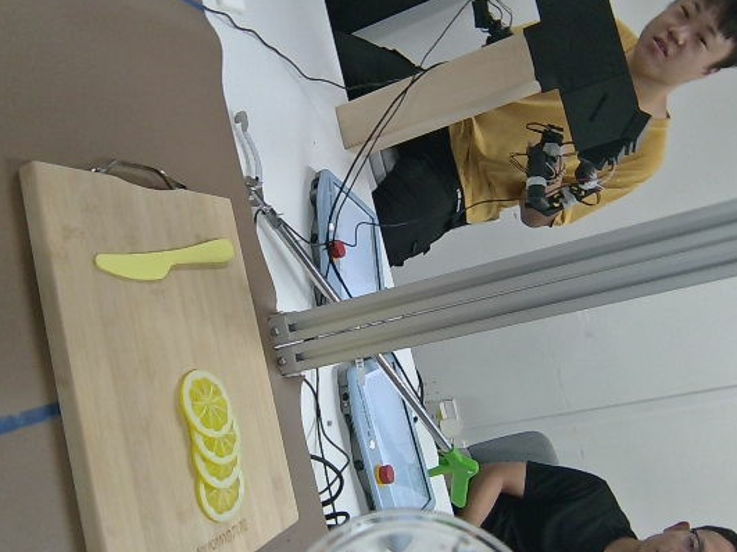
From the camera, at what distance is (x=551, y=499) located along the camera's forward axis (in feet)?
5.677

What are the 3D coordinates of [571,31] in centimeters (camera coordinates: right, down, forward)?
(36.1, -43.7, 116.2)

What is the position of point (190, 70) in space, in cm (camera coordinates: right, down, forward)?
(-19.0, -22.0, 68.1)

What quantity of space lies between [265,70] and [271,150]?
157mm

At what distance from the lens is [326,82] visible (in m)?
1.324

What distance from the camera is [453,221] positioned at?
166.7cm

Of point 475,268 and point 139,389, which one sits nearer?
point 139,389

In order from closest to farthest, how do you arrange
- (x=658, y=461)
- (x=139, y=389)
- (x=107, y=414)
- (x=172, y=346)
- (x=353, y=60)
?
(x=107, y=414) < (x=139, y=389) < (x=172, y=346) < (x=353, y=60) < (x=658, y=461)

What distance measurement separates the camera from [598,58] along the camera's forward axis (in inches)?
45.06

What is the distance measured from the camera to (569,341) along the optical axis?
2.448 meters

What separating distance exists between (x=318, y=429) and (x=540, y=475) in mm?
1059

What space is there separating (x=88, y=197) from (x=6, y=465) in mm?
199

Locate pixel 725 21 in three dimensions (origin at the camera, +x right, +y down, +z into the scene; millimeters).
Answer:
(676, -483, 1243)

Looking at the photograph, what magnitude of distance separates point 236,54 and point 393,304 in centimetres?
57.7

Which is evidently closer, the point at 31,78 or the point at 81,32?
the point at 31,78

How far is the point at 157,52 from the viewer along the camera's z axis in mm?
635

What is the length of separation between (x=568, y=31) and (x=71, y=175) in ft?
3.197

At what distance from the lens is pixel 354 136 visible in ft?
4.336

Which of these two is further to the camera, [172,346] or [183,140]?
[183,140]

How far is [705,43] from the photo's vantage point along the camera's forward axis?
1276 mm

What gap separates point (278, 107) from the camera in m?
1.091

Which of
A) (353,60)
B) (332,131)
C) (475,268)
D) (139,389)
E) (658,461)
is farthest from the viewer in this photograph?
(658,461)

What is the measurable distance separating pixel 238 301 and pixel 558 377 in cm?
206.7
